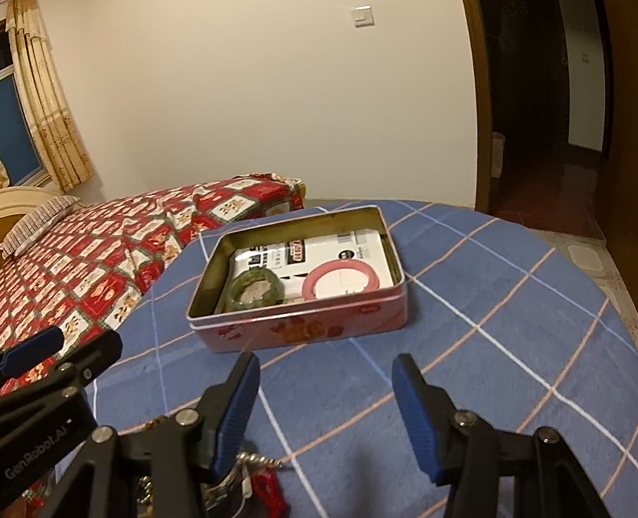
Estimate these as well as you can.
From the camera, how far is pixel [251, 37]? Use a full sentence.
The estimated depth of pixel [251, 37] from the camera is 118.9 centimetres.
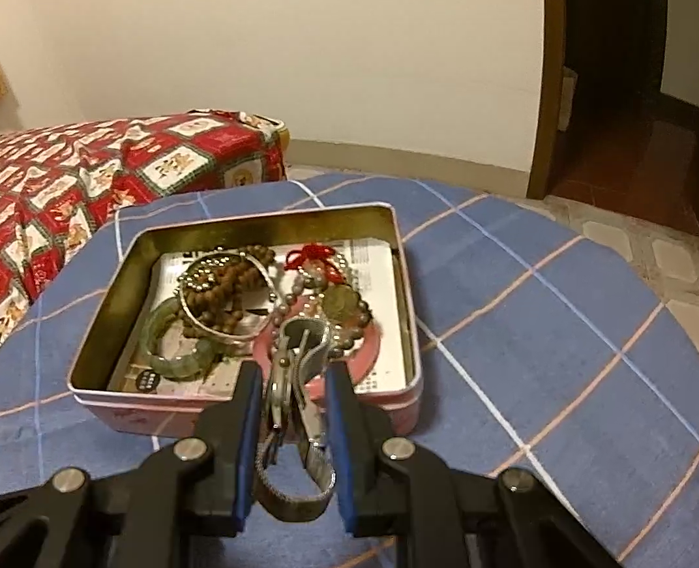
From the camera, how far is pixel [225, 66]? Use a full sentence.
The estimated depth of pixel [225, 66] from the camera is 138.1 centimetres.
